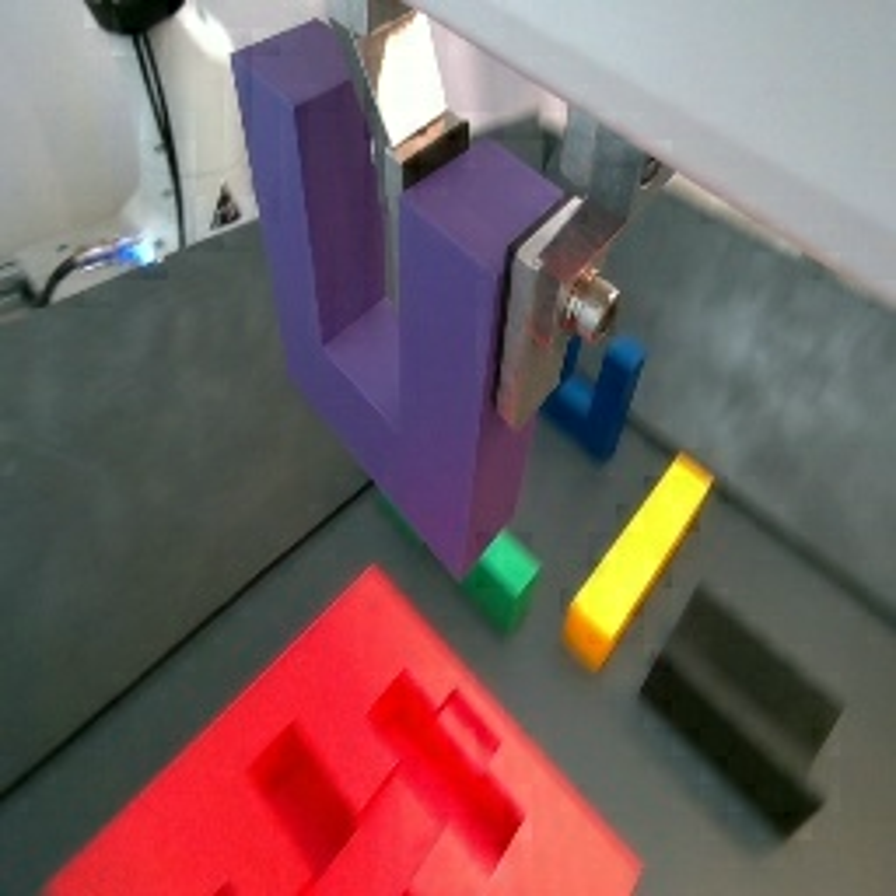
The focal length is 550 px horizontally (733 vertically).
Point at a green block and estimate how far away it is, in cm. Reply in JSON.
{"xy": [502, 579], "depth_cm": 43.6}
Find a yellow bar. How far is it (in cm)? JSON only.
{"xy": [603, 603], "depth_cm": 44.0}
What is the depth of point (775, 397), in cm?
57.3
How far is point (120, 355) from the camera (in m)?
0.399
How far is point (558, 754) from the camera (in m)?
0.405
